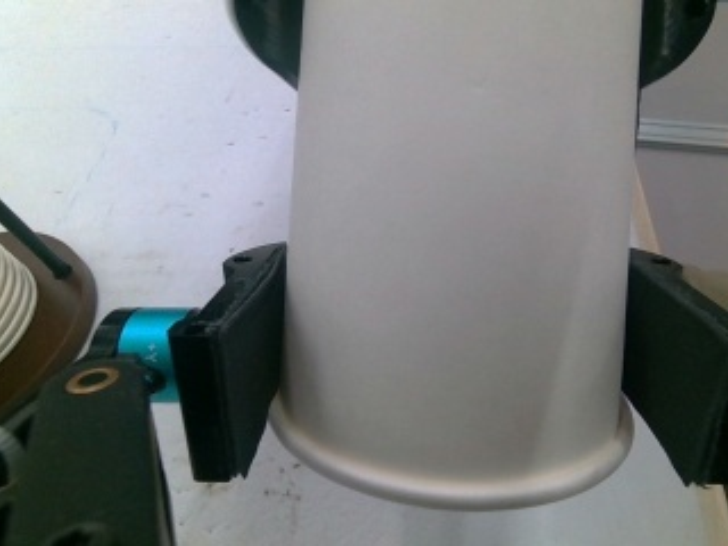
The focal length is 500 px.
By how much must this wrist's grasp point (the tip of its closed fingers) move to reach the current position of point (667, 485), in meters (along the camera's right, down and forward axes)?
(0.091, 0.069, 0.055)

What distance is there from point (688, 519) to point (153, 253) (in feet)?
0.844

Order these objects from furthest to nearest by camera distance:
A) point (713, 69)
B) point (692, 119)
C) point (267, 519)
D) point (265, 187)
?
1. point (713, 69)
2. point (692, 119)
3. point (265, 187)
4. point (267, 519)

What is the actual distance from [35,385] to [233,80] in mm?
224

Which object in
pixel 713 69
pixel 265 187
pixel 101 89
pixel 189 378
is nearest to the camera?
pixel 189 378

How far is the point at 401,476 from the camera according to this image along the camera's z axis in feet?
0.254

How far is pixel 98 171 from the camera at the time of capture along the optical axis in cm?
30.1

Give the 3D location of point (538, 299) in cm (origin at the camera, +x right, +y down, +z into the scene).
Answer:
(2.6, 0.4, 7.2)

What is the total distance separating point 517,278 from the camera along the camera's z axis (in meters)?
0.072

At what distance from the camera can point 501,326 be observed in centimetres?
7.3

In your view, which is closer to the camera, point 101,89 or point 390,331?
point 390,331

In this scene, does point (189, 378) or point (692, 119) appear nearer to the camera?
point (189, 378)

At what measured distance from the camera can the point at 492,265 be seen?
7.1 cm

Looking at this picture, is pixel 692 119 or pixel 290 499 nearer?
pixel 290 499

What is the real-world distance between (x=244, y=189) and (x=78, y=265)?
8.8 centimetres

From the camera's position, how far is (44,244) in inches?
9.11

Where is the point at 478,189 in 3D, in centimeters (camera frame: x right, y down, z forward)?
(1.6, -1.2, 6.9)

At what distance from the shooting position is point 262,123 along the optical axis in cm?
31.1

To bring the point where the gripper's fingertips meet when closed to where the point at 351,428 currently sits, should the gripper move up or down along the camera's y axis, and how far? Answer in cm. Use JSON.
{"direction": "down", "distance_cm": 1.8}

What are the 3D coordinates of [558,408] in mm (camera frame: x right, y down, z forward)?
(31, 21, 76)

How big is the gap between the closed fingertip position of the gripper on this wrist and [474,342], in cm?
4.0

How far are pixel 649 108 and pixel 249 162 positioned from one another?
115.8cm

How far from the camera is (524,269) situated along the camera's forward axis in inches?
2.81

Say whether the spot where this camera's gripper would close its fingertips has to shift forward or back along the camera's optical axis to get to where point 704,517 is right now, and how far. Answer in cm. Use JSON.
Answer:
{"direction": "forward", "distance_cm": 4.9}

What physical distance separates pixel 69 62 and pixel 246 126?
17.0 cm

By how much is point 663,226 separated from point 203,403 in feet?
3.597

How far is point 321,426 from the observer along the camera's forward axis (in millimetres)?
84
